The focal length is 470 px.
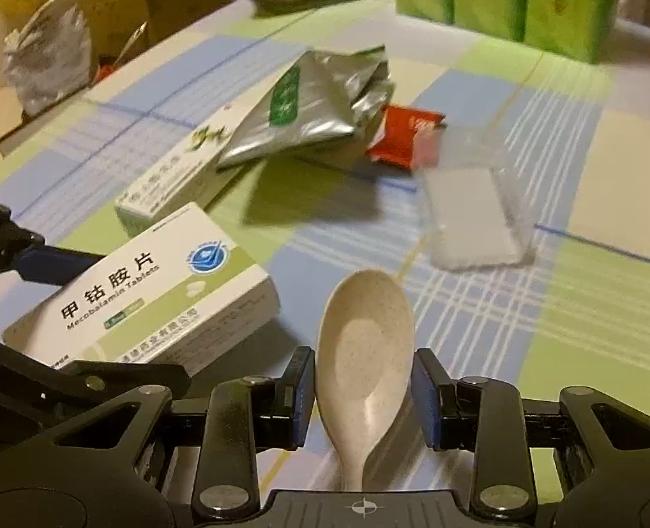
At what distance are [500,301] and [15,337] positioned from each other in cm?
23.9

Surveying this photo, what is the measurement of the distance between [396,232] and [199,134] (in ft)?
0.512

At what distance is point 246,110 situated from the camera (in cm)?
33.4

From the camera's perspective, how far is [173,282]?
19.9 cm

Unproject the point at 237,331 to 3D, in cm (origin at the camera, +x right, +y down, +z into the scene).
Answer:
(-3.7, 2.8, 19.7)

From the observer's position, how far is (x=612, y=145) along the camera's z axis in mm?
306

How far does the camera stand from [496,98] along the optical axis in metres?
0.361

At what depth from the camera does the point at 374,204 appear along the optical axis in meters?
0.291

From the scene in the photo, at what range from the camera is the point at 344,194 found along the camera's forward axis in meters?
0.301

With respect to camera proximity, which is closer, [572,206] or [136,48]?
[572,206]

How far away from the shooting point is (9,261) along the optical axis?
0.182 meters

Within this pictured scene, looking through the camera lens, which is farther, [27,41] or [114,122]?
[27,41]

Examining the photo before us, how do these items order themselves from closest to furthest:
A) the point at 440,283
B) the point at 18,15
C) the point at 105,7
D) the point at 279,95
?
1. the point at 440,283
2. the point at 279,95
3. the point at 105,7
4. the point at 18,15

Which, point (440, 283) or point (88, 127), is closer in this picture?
point (440, 283)

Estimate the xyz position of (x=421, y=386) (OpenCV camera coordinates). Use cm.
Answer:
(2.4, 3.1, 11.7)

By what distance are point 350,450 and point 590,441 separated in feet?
0.244

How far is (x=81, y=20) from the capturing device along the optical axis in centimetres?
96.9

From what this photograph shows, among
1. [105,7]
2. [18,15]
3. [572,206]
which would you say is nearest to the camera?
[572,206]

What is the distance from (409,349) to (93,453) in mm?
104

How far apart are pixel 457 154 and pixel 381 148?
0.055m

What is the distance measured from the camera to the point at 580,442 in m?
0.068

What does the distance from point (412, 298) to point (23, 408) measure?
7.23 inches

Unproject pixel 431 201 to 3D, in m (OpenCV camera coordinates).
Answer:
(0.065, -0.038, 0.286)
